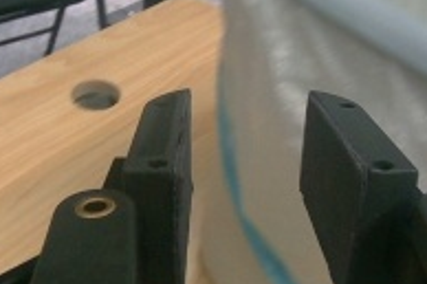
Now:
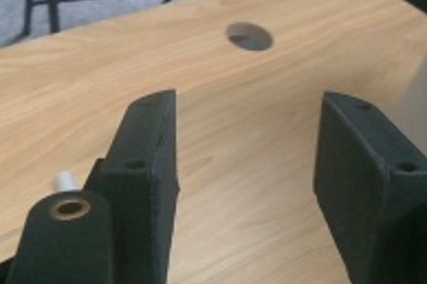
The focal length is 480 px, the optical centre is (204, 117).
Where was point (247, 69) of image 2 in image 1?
[94, 131]
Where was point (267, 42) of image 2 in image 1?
[114, 98]
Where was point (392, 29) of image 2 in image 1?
hidden
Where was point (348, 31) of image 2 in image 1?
[197, 68]
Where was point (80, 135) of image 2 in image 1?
out of view
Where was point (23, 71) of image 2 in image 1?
out of view
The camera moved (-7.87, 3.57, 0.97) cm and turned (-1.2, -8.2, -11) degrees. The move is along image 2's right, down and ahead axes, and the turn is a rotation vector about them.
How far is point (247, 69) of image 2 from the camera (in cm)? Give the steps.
Same point in image 1: (94, 131)
Lens distortion: small
With the camera's turn undone = (94, 131) rotated by (1.2, 8.2, 11) degrees = (164, 107)
Disparity in x = 164 − 247 = -83 px
Pixels from centre = 164 − 204 = -40 px
Depth = (focal length × move right − pixels from centre × move ahead) / disparity = (480 × (-7.87) − (-40) × 0.97) / (-83) = (-3777.6 − (-38.8)) / (-83) = -3738.8 / (-83) = 45.0 cm
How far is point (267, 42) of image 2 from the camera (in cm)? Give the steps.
Same point in image 1: (114, 98)
Lens distortion: small
With the camera's turn undone = (114, 98) rotated by (1.2, 8.2, 11) degrees = (189, 78)
Disparity in x = 189 − 267 = -78 px
Pixels from centre = 189 − 204 = -15 px
Depth = (focal length × move right − pixels from centre × move ahead) / disparity = (480 × (-7.87) − (-15) × 0.97) / (-78) = (-3777.6 − (-14.55)) / (-78) = -3763.05 / (-78) = 48.2 cm
